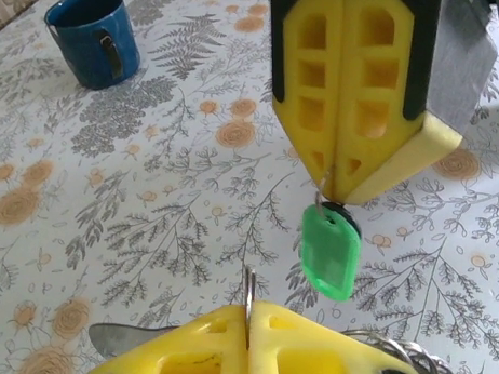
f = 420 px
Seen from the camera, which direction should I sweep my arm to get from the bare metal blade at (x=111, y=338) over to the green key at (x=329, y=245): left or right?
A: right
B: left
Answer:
A
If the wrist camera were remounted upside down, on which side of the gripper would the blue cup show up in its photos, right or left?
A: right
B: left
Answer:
A
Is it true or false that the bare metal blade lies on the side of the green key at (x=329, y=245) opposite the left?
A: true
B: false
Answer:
B
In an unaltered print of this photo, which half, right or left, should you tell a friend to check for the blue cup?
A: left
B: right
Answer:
A
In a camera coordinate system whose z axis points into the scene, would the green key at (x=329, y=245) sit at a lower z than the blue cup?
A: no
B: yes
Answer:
B
